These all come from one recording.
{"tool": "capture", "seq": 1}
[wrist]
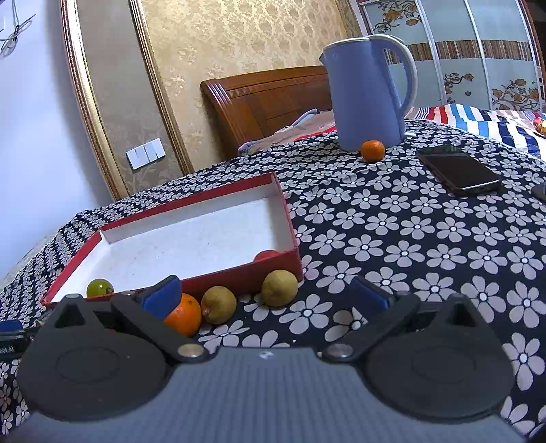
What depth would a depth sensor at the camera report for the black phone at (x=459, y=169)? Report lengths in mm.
It's roughly 264 millimetres from the lens.

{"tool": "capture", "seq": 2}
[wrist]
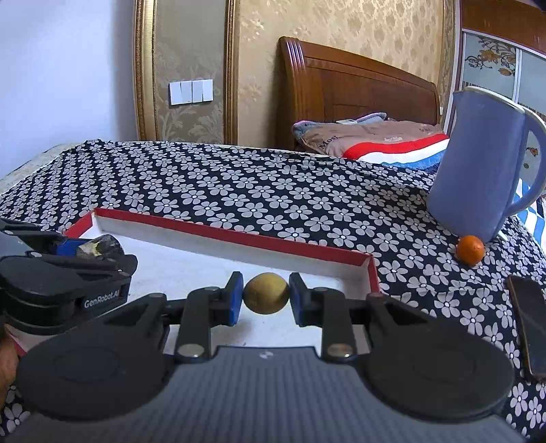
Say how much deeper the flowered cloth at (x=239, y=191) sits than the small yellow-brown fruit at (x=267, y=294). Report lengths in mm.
265 millimetres behind.

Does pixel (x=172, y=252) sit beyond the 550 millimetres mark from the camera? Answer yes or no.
No

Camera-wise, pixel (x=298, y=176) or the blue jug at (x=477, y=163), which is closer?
Looks like the blue jug at (x=477, y=163).

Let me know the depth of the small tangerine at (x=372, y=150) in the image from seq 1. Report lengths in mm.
Estimated at 396 millimetres.

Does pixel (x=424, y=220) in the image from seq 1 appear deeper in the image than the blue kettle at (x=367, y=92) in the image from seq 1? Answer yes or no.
No

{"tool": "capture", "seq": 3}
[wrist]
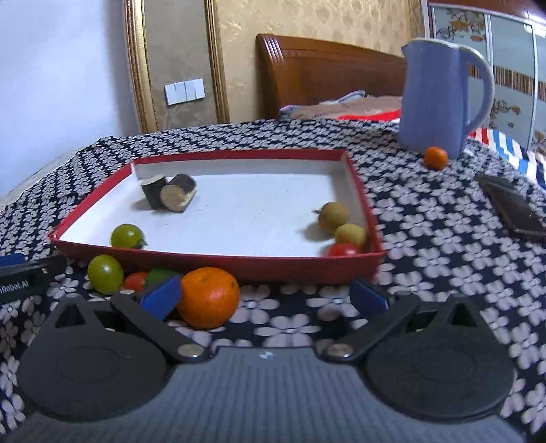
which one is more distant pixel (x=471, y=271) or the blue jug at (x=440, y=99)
The blue jug at (x=440, y=99) lies farther out.

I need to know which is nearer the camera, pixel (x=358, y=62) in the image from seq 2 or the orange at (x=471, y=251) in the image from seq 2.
The orange at (x=471, y=251) in the image from seq 2 sits closer.

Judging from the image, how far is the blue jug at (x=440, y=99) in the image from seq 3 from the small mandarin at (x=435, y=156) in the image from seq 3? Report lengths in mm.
Best guess: 130 millimetres.

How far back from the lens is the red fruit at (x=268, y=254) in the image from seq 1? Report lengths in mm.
It's roughly 210 millimetres from the lens.

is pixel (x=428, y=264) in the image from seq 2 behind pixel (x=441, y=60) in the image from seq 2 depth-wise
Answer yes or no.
No

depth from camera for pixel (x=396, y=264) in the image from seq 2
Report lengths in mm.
Its depth is about 266 millimetres.

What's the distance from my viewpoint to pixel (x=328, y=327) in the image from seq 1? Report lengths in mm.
149 millimetres or so.

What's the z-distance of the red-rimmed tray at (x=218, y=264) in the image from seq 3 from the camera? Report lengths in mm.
175 millimetres or so.

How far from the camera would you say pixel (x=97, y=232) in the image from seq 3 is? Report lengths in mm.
Close to 261 millimetres.

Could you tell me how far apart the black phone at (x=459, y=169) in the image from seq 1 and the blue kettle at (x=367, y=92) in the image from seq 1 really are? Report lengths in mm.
Somewhere around 247 millimetres.

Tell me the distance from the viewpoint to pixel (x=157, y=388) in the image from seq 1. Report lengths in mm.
Maybe 41 millimetres.

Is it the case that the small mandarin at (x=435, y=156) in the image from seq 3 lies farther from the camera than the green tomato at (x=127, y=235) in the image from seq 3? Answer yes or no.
Yes

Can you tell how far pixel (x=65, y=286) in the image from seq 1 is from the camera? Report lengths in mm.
About 268 millimetres from the camera.

